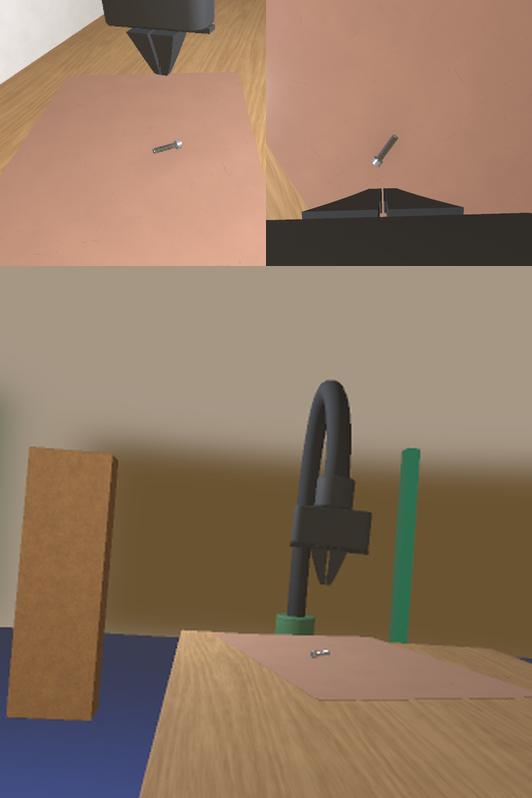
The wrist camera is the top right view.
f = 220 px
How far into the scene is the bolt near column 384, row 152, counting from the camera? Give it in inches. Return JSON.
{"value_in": 10}
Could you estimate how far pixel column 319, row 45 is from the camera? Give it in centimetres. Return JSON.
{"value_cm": 23}
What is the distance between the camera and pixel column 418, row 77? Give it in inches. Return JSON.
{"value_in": 10}
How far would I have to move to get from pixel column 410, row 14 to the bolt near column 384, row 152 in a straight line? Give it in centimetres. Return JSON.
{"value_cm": 15}
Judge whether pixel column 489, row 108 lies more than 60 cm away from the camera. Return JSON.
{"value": false}
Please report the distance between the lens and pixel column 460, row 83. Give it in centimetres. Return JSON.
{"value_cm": 25}
